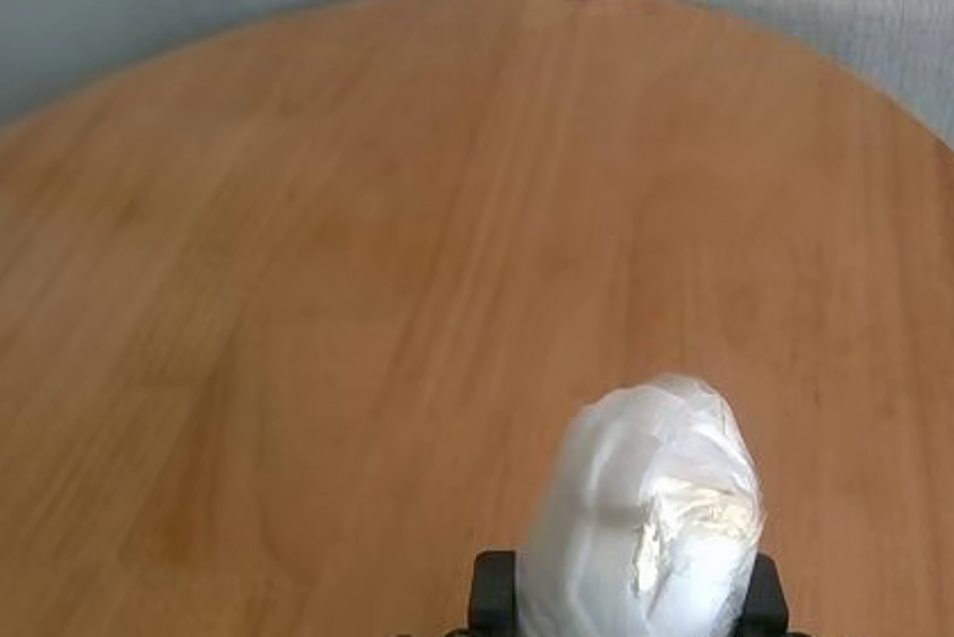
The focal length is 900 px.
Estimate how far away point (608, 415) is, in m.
0.16
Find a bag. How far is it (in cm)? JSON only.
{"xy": [649, 527], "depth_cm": 13.8}
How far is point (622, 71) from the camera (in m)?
0.42
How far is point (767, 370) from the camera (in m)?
0.29
